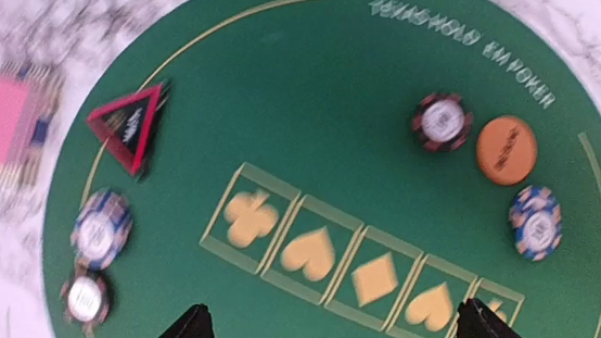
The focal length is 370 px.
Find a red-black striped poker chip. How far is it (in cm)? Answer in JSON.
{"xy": [442, 122], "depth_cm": 24.6}
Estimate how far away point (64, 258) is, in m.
0.214
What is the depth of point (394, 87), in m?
0.260
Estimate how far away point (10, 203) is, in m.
0.219
